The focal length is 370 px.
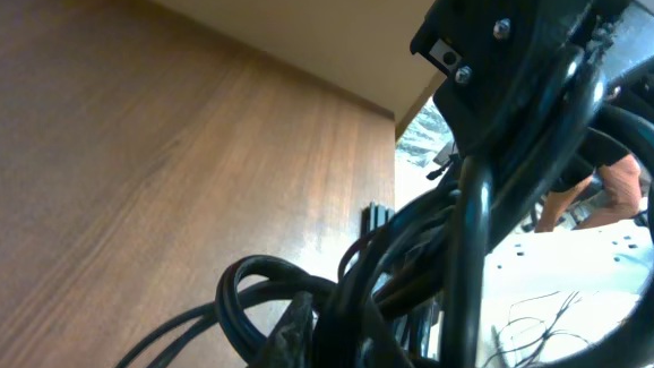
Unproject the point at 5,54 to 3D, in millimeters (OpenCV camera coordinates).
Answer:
(-469, -188, 548)

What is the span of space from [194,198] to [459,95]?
1.469ft

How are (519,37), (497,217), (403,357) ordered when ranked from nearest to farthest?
(403,357) → (497,217) → (519,37)

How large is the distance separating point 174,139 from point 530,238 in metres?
0.504

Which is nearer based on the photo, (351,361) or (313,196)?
(351,361)

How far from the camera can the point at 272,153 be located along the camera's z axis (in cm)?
63.9

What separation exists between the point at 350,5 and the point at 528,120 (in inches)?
29.72

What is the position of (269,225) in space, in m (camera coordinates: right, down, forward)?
(-0.083, 0.061, 0.538)

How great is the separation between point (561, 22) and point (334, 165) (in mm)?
583

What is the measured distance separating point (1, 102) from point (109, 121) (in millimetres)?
122

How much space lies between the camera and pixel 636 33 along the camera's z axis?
0.367 feet

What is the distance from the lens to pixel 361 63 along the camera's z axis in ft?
2.751

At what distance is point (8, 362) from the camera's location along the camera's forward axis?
0.331 metres

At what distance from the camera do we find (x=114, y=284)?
40.4 cm

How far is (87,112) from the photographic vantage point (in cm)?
54.0

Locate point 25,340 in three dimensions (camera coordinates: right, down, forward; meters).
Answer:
(-0.277, 0.143, 0.345)

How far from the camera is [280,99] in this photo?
0.752m

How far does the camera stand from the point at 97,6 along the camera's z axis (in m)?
0.713

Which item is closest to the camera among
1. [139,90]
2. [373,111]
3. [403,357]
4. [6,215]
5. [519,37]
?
[403,357]

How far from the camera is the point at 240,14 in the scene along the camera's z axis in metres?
0.802

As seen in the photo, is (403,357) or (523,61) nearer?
(403,357)

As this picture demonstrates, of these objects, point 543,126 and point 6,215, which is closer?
point 543,126

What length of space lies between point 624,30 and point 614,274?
339 millimetres
